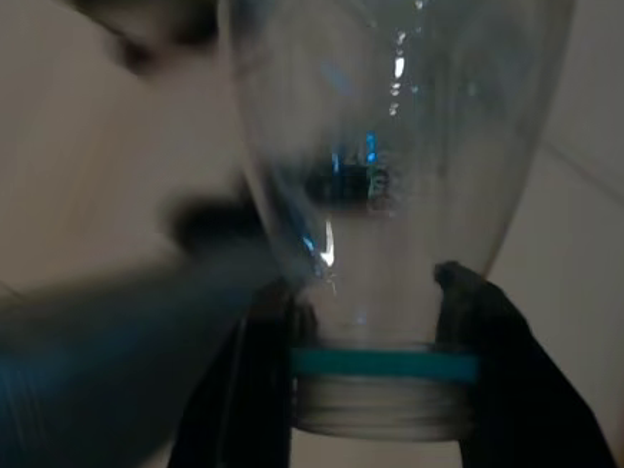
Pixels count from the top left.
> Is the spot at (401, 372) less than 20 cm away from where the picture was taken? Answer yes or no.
Yes.
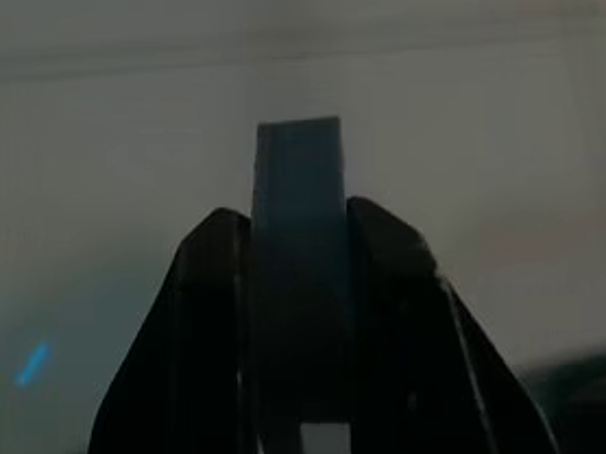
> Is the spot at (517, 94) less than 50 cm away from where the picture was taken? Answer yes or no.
No.
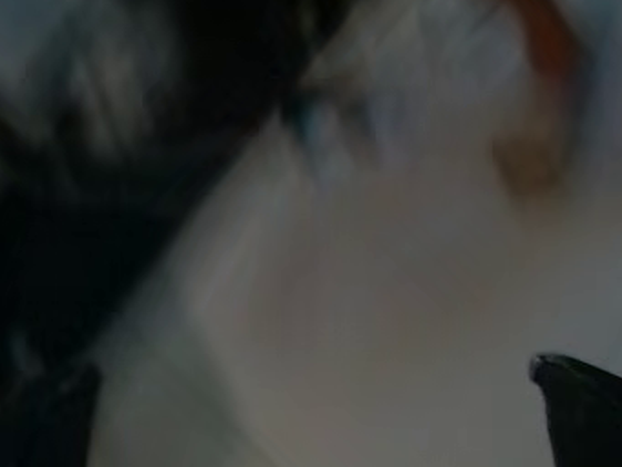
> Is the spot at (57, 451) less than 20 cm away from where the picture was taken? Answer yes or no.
Yes.
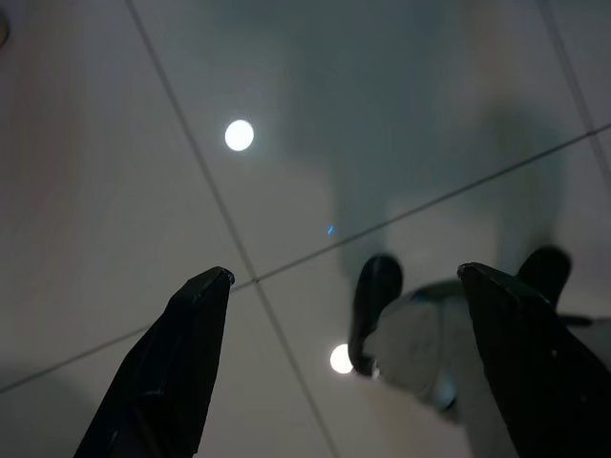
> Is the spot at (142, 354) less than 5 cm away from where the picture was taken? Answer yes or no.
No.
